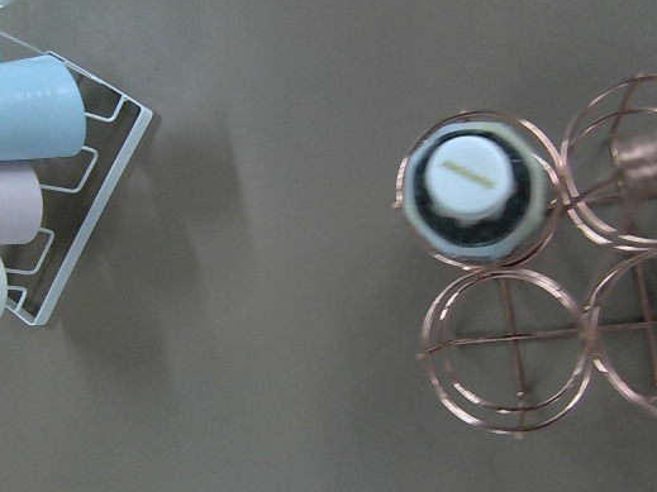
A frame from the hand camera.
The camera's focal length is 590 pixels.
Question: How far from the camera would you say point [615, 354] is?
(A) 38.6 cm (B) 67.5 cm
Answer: (A)

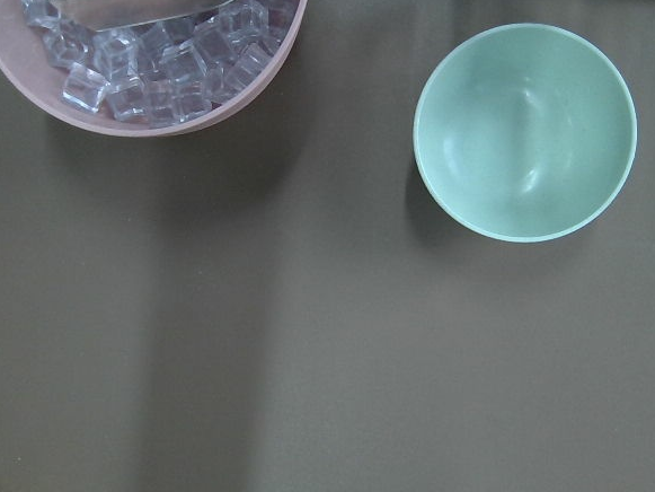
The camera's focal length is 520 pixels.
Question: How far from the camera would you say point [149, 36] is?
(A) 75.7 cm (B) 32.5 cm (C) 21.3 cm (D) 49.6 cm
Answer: (B)

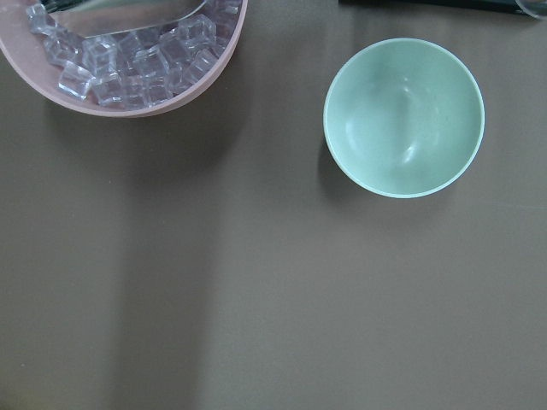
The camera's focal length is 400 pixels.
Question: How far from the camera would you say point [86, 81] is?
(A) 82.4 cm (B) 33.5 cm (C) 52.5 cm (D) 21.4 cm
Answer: (B)

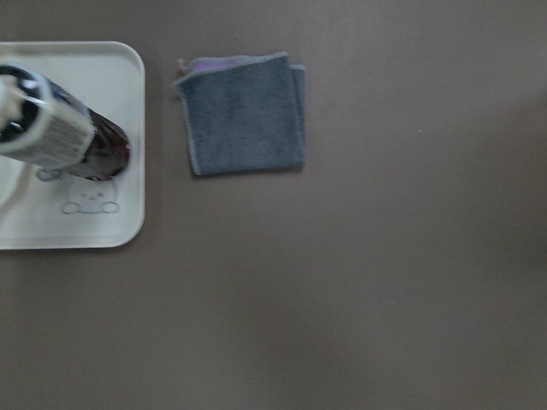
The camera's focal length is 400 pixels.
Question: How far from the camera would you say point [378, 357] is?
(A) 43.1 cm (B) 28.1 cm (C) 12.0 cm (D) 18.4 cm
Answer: (A)

